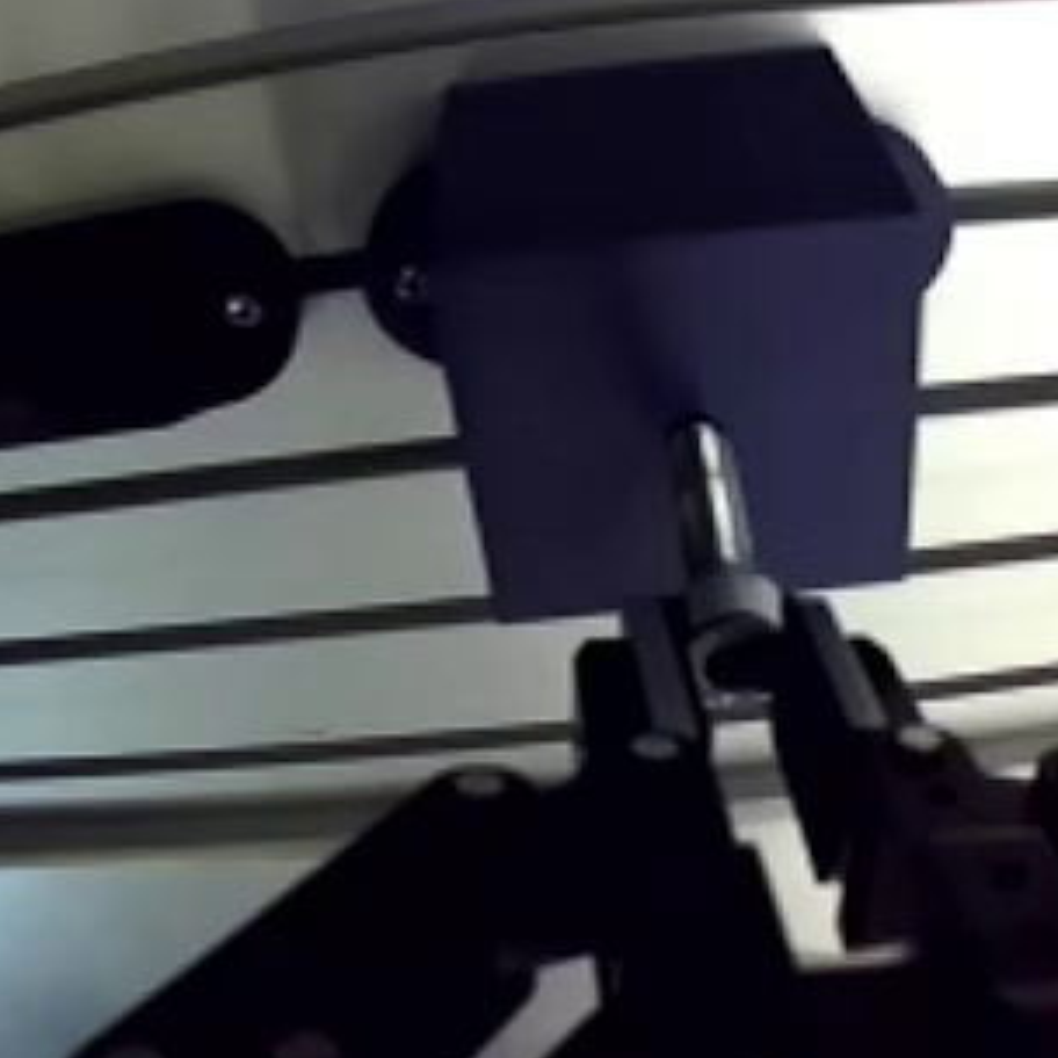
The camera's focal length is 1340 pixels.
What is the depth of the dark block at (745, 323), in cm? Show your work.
Actual size ~ 7.5 cm
Opposite edges: (431, 357), (919, 305)
Size in pixels = sqrt((919 - 431)**2 + (357 - 305)**2) = 491 px
Depth = focal length * actual size / size in pixels = 1340 * 7.5 / 491 = 20.5 cm
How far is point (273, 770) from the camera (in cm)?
38.0
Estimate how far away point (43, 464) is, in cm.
30.7
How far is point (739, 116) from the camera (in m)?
0.217
